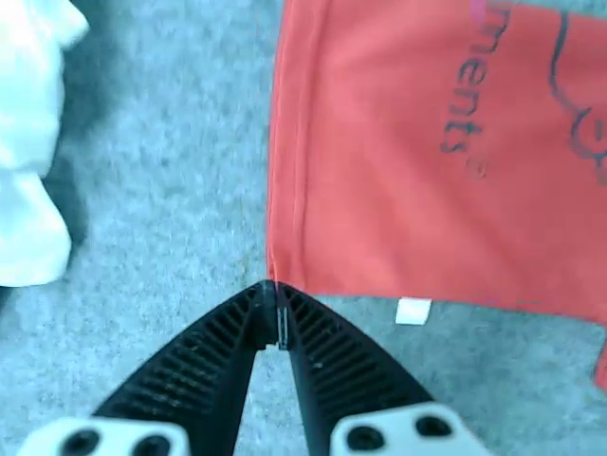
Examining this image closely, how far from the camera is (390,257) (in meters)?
0.202

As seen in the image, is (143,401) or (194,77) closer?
(143,401)

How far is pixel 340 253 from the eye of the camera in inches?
7.91

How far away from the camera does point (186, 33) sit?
0.188 metres

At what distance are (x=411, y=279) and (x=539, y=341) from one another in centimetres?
7.9

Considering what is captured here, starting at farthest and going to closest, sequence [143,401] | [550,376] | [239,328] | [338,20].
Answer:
[550,376] > [338,20] > [239,328] > [143,401]

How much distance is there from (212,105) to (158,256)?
7.5 centimetres

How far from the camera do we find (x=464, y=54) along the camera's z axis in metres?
0.183

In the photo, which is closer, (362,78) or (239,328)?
(239,328)

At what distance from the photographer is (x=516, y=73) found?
0.185 m

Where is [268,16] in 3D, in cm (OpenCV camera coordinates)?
(-1.0, -9.0, 18.9)

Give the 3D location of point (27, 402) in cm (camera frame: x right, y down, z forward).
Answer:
(-13.6, 9.2, 22.1)

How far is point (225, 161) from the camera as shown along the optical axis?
7.84 inches

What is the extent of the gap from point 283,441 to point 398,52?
200 mm

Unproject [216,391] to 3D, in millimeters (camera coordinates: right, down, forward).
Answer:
(-15, 34, 86)

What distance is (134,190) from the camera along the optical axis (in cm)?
20.1

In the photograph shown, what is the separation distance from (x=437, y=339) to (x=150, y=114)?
17.7 centimetres

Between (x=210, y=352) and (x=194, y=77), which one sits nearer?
(x=210, y=352)

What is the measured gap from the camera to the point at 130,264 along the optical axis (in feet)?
0.683

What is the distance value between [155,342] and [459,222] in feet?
0.518

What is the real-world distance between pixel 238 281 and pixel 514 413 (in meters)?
0.162

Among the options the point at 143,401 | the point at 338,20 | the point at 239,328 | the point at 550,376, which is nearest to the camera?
the point at 143,401

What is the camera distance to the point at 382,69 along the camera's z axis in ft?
0.602
